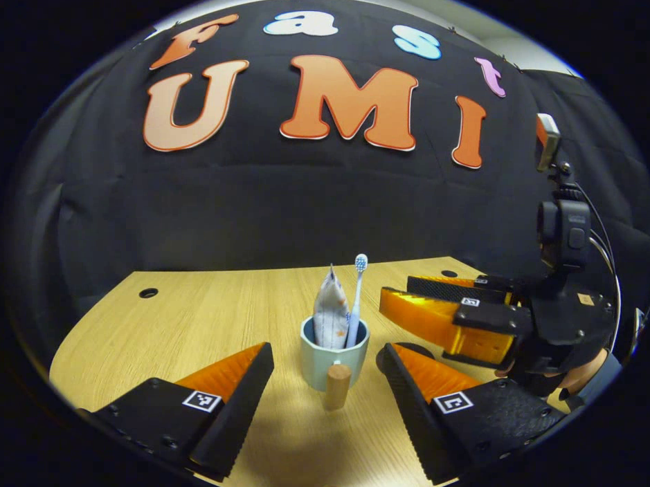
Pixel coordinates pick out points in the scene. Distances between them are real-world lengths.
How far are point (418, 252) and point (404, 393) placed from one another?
68.9cm

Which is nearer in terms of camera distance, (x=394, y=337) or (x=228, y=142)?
(x=394, y=337)

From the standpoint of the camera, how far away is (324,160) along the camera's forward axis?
0.542m

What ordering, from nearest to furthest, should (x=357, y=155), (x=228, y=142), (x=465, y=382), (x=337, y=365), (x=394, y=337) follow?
(x=465, y=382), (x=337, y=365), (x=394, y=337), (x=228, y=142), (x=357, y=155)

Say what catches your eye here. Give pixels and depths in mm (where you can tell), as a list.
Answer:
- wooden handle (336, 387): 175 mm
- wooden desk (194, 322): 355 mm
- white toothbrush (357, 294)
- toothpaste tube (331, 316): 232 mm
- pale cup (318, 363): 212 mm

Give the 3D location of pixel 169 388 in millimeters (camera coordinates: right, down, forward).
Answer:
(-71, 73, 59)

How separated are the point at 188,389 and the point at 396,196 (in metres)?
0.655

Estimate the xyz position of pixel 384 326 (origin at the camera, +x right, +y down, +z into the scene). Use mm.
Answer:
(117, 183, 394)

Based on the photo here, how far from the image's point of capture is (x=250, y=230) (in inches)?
22.71

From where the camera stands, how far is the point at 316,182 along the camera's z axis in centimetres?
56.1

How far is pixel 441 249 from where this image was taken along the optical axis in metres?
0.714

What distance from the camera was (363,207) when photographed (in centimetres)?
60.9

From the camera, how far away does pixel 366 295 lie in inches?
20.10

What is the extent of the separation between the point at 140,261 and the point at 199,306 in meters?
0.359

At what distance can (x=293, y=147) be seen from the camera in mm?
515

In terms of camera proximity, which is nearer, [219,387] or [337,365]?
[219,387]

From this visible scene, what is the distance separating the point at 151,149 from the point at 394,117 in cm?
70.1

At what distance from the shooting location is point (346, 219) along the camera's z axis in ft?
2.011
